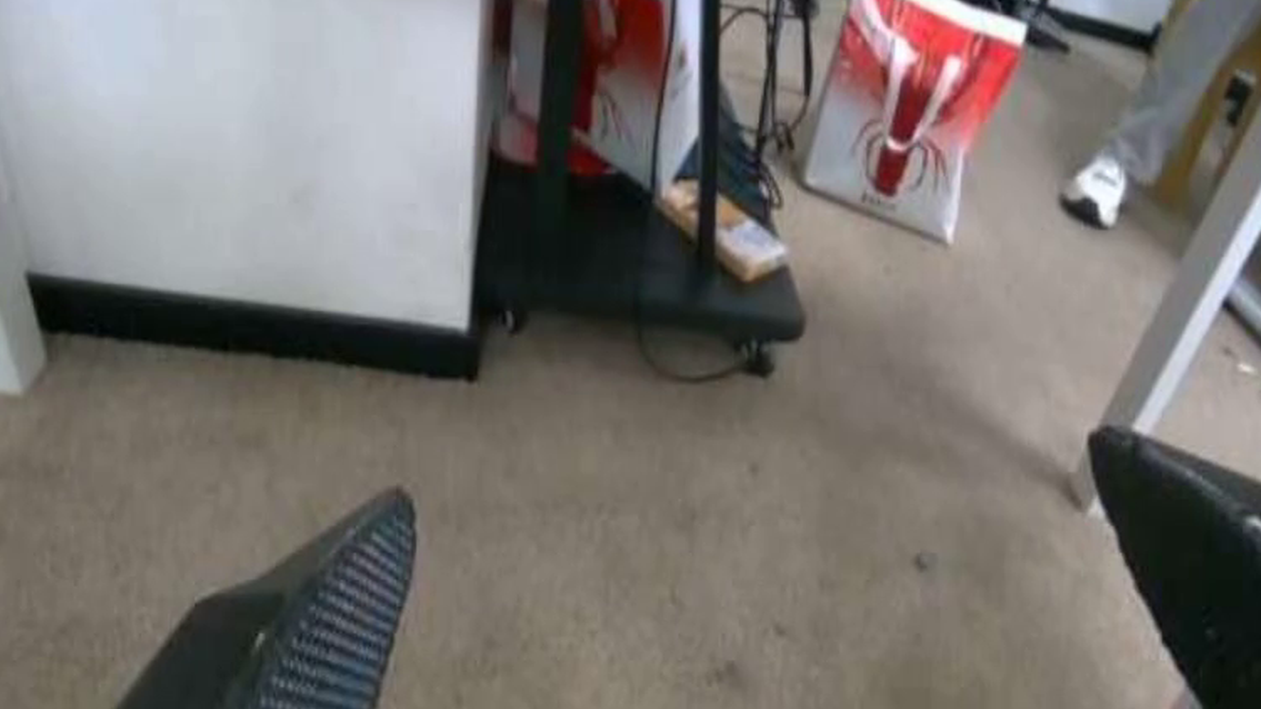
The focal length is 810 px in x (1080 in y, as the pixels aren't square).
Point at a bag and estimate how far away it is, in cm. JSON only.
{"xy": [922, 66], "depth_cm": 137.7}
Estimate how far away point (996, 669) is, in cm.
84.3
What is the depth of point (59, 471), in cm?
74.1
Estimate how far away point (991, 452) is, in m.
1.100
